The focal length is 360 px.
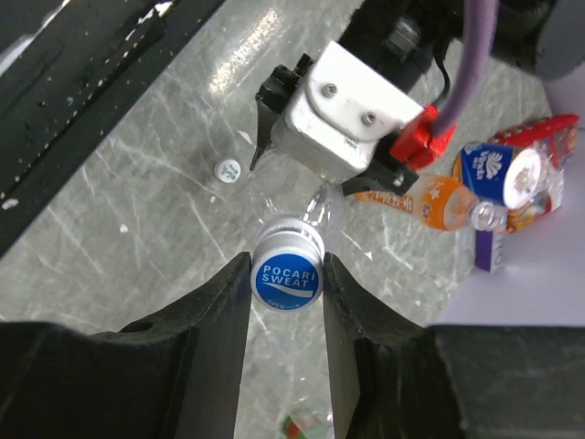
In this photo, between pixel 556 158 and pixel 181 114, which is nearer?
pixel 181 114

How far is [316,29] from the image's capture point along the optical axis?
17.77 inches

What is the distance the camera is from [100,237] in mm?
395

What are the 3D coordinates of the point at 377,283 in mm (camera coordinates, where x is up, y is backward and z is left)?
(-118, -648, -142)

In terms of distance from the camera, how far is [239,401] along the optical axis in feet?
1.860

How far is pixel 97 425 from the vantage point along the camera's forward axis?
45 mm

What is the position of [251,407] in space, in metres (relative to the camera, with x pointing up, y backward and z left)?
(-0.310, -0.583, 0.077)

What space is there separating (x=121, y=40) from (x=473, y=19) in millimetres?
362

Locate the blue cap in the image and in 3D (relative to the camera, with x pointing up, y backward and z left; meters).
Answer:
(286, 271), at (-0.020, -0.135, 0.005)

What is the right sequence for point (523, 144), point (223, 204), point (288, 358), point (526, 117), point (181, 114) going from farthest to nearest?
1. point (526, 117)
2. point (523, 144)
3. point (288, 358)
4. point (223, 204)
5. point (181, 114)

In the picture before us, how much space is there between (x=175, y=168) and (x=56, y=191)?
0.399ft

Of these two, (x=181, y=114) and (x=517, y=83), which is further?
(x=517, y=83)

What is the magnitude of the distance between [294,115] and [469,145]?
0.604m

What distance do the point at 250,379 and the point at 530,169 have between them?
1.888ft

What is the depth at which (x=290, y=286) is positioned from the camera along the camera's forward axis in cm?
13.7

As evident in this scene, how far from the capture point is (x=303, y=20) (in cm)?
44.0

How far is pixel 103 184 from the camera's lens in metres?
0.382

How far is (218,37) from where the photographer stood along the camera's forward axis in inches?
15.64
